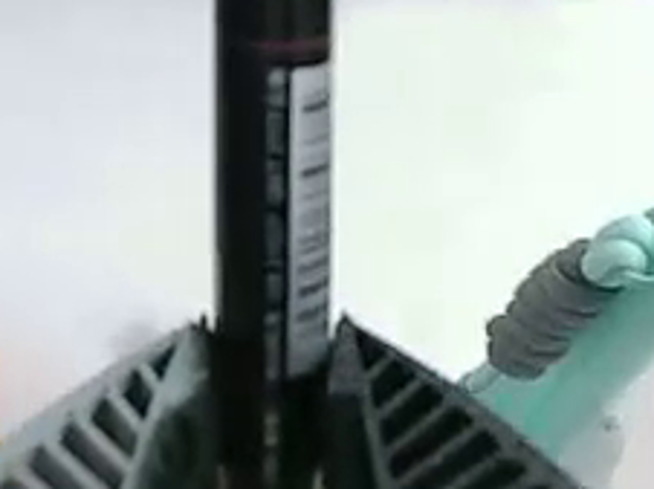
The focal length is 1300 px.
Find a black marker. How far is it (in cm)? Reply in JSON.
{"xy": [276, 88], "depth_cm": 11.9}
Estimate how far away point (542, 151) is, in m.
0.539
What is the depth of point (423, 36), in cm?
57.9
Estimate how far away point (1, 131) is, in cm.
53.0
